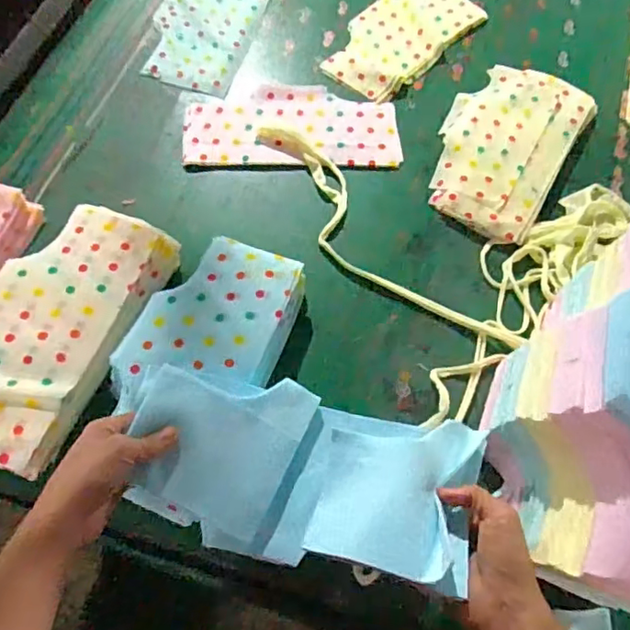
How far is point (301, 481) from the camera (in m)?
0.488
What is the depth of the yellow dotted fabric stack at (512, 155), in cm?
79.3
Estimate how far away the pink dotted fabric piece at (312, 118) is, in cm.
80.8
